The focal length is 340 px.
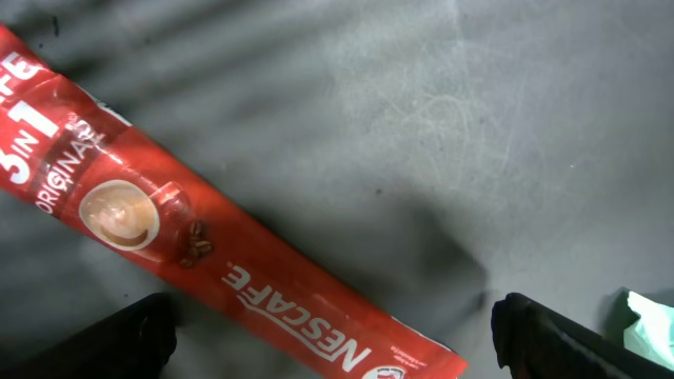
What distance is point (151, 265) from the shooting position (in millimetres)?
79

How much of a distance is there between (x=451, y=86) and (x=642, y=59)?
1.95 inches

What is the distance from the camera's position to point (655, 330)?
0.102 m

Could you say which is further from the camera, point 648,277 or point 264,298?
point 648,277

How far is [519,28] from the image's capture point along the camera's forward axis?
0.080m

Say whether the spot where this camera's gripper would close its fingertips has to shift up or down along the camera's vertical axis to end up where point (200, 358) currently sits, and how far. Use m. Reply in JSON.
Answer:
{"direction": "down", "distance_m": 0.017}

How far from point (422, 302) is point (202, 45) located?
0.296 feet

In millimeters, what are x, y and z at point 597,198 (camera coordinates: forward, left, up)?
(97, -74, -2)

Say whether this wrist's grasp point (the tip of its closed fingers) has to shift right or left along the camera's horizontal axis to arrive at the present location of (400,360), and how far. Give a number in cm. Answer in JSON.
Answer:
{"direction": "right", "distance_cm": 1.8}

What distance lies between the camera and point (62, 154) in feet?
0.227

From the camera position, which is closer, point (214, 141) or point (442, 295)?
point (214, 141)

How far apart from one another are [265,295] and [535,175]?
78 millimetres

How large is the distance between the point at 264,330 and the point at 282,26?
0.073 m

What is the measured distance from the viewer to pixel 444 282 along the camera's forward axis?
3.99 inches

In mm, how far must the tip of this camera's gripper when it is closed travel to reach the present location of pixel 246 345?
31

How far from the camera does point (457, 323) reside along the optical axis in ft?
0.350

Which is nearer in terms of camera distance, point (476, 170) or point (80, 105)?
point (80, 105)

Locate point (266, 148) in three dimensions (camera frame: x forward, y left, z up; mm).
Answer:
(84, 17, 10)

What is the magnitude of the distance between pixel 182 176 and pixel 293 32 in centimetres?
4.0

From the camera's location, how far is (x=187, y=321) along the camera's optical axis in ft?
0.321

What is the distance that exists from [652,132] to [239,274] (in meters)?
0.115

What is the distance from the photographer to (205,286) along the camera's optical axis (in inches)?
3.18

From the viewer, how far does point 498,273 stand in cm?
10.2

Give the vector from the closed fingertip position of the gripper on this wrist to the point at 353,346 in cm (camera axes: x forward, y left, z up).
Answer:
(-0.4, -0.5, -0.8)

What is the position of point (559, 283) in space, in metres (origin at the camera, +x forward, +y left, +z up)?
(0.105, -0.069, -0.029)
